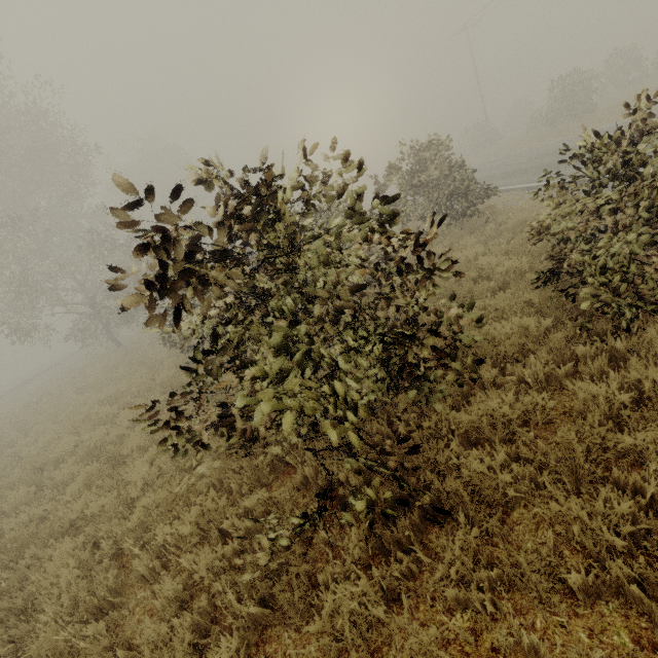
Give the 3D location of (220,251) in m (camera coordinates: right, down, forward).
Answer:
(-0.81, -0.58, 2.44)

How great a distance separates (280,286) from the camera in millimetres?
2396

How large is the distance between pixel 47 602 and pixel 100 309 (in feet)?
68.6

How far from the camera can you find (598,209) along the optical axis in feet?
14.2

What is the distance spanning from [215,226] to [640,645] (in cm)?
420

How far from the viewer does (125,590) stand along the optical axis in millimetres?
4406

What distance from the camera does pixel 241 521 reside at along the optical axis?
4055 millimetres

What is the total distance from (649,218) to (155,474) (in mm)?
7954

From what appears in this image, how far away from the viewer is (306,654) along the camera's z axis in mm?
2840

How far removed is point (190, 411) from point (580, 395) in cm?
782

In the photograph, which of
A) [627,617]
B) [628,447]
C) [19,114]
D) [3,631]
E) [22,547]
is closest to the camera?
[627,617]

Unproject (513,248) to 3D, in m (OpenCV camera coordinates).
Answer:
(3.97, -1.74, 7.08)

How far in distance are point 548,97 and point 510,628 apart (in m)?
32.1

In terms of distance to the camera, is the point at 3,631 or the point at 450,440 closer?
the point at 450,440

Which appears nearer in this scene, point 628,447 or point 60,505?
point 628,447

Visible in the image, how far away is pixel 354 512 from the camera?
3893 mm

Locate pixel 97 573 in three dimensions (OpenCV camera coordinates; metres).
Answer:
(-3.25, 3.42, 4.61)

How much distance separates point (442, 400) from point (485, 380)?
0.68 m

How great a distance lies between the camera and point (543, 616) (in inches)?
94.7

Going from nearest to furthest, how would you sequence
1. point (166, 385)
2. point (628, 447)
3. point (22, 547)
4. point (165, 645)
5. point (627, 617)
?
1. point (627, 617)
2. point (628, 447)
3. point (165, 645)
4. point (22, 547)
5. point (166, 385)

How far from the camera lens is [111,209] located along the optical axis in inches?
74.3

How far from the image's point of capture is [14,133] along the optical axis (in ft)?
64.3

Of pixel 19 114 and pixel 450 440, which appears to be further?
pixel 19 114
